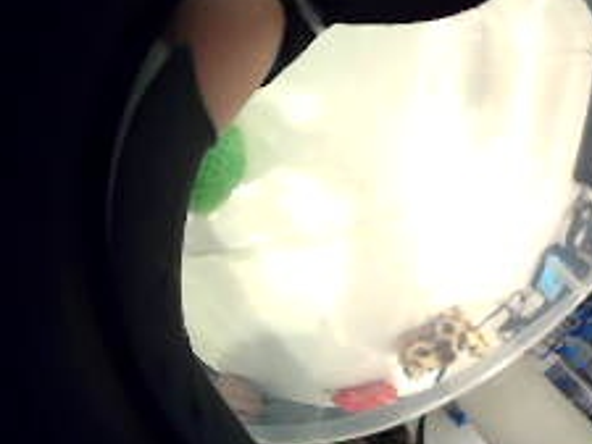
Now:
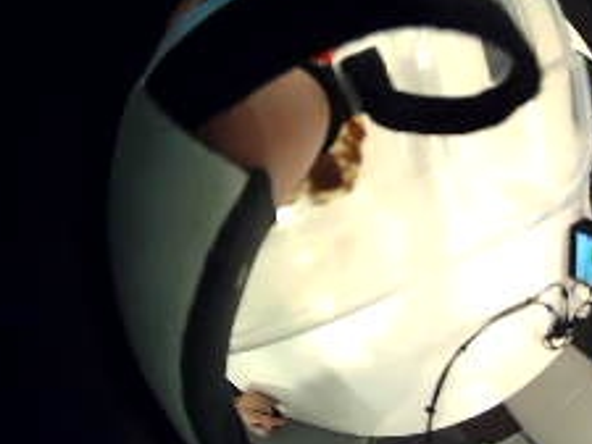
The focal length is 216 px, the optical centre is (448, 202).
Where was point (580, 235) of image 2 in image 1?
[551, 257]
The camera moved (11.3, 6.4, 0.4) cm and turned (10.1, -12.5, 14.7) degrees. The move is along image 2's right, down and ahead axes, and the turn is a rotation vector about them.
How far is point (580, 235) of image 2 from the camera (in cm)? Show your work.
Same point in image 1: (551, 257)
Lens distortion: too large to triangulate
Depth ≈ 35.7 cm
